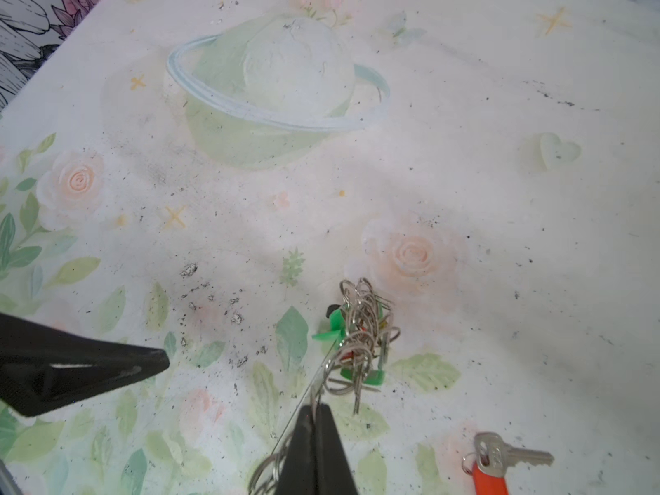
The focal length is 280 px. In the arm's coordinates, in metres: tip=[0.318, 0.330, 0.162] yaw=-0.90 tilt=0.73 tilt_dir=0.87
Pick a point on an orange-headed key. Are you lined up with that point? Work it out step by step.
Orange-headed key: at (499, 456)
Spot straight below the gripper: (341, 368)
Error right in the image ≈ 0.116 m
Error up in the image ≈ -0.058 m
Image right, in the arm's axes = (cos(yaw), sin(yaw)) = (cos(-0.90), sin(-0.90)) = (0.622, -0.783)
Image up, in the arm's axes = (-sin(yaw), cos(yaw)) = (0.783, 0.622)
Move = error right × image right + error up × image up = 0.116 × (0.622, -0.783) + (-0.058) × (0.783, 0.622) = (0.027, -0.127) m
New position = tip + move = (0.318, 0.330) + (0.027, -0.127) = (0.345, 0.203) m
Length of the move = √(0.027² + (-0.127)²) = 0.130 m
Lined up (within 0.02 m)? 0.130 ≥ 0.02, so no
